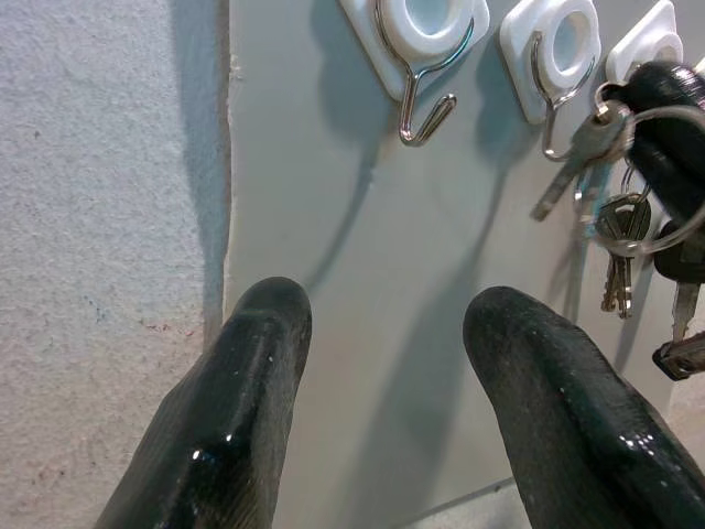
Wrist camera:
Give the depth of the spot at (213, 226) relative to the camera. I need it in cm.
approx. 12.7 cm

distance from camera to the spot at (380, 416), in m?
approx. 0.177 m

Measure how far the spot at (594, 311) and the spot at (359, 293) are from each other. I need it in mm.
approx. 146 mm

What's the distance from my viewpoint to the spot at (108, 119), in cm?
approx. 10.8 cm

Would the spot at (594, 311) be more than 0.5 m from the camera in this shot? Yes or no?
no

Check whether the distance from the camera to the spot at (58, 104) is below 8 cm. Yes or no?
no

